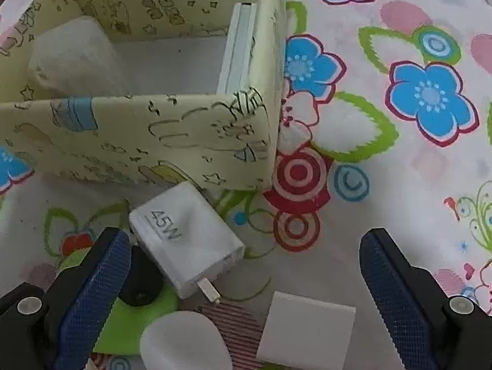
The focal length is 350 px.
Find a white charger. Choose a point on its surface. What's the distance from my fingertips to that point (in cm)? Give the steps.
Where the fingertips would meet: at (247, 236), depth ≈ 12.9 cm
White charger: at (188, 239), depth ≈ 18.9 cm
Forward = object depth − fingertip depth = 18.9 − 12.9 = 6.0 cm
Right of the fingertips ≈ -3.2 cm
Down from the fingertips ≈ 1.9 cm
Total distance = √(forward² + right² + down²) = √(6.0² + (-3.2)² + 1.9²) = 7.1 cm
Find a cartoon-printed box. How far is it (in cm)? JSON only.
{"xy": [204, 138], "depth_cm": 17.5}
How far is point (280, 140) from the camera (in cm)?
25.1
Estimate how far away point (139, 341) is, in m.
0.180
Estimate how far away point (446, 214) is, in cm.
20.2
